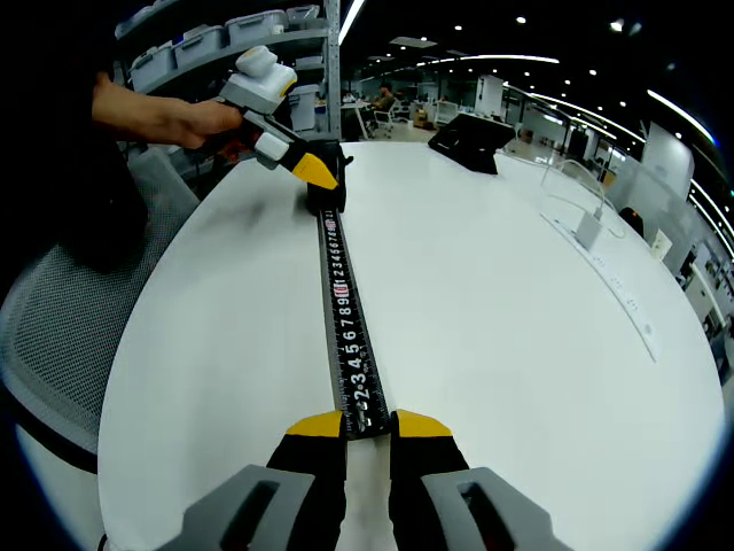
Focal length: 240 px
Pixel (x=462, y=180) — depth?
0.385 m

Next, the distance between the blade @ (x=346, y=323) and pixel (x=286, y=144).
0.183 m

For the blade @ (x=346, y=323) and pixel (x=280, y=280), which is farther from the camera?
pixel (x=280, y=280)

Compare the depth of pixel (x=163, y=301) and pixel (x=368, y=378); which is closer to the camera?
pixel (x=368, y=378)

